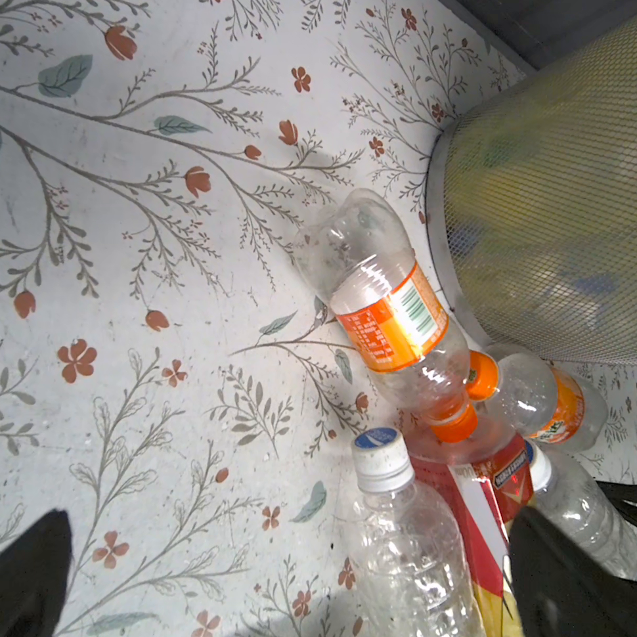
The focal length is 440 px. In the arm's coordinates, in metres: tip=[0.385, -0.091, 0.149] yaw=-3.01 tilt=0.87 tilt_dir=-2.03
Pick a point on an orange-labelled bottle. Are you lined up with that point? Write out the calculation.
Orange-labelled bottle: pixel (389, 311)
Going straight down, the gripper lands at: (120, 459)
Offset right in the image ≈ 0.122 m
Offset up in the image ≈ 0.068 m
Image right, in the arm's axes = (cos(yaw), sin(yaw)) = (cos(-3.01), sin(-3.01)) = (-0.991, -0.131)
Image up, in the arm's axes = (-sin(yaw), cos(yaw)) = (0.131, -0.991)
Move = offset right * image right + offset up * image up = 0.122 * (-0.991, -0.131) + 0.068 * (0.131, -0.991) = (-0.112, -0.083) m
Target = tip + move = (0.385, -0.091) + (-0.112, -0.083) = (0.273, -0.174) m
Distance to move = sqrt((-0.112)^2 + (-0.083)^2) = 0.139 m
Lined up (within 0.02 m)? 0.139 >= 0.02, so no
